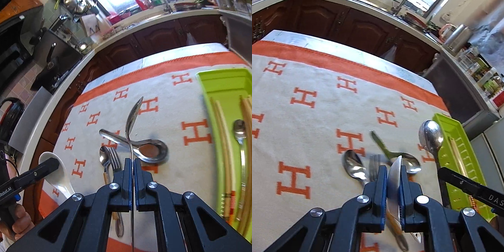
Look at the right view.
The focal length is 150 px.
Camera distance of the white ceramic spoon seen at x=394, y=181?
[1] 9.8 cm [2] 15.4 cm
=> 1
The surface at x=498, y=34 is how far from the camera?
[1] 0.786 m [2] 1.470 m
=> 1
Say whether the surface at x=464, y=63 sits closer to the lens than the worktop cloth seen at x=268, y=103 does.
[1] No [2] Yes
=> 1
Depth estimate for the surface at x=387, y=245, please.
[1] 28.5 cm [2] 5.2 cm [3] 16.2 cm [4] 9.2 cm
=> 3
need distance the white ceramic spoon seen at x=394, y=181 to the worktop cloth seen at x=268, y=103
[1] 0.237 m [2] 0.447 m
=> 1
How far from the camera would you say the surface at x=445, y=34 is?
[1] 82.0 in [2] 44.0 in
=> 2
